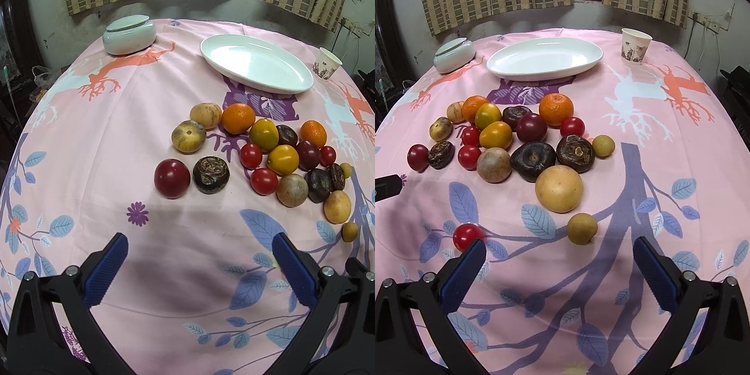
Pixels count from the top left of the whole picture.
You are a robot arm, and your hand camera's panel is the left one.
what's the real distance the dark red plum near <172, 178> to the dark brown ridged fruit near <211, 174>
(in metres)
=> 0.043 meters.
Give me the depth of the dark brown ridged fruit near <211, 174>. (in metres)
=> 0.187 meters.
How much depth separates the dark red plum near <172, 178> from the spot at <139, 121>, in metres?
=> 0.064 meters.
Quick one: the spot at <207, 175> or the spot at <123, 150>, which is farther out from the camera?
=> The spot at <123, 150>.
Is the distance from the camera to the spot at <202, 129> smaller than the distance from the camera to the spot at <185, 84>?
=> Yes.
